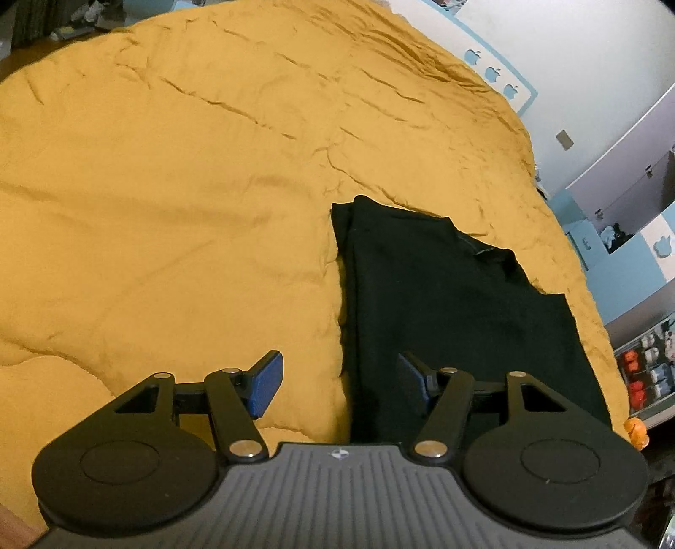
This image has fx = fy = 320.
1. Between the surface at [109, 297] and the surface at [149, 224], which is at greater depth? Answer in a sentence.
Depth comparison of the surface at [109, 297] and the surface at [149, 224]: the farther is the surface at [149, 224].
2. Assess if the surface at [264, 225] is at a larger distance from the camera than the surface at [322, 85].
No
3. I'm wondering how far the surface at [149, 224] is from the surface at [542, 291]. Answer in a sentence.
The direct distance between the surface at [542, 291] and the surface at [149, 224] works out to 76.3 centimetres.
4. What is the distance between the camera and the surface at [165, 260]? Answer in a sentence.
The distance between the camera and the surface at [165, 260] comes out to 19.9 centimetres.
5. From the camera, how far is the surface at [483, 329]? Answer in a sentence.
The surface at [483, 329] sits 38.5 centimetres from the camera.
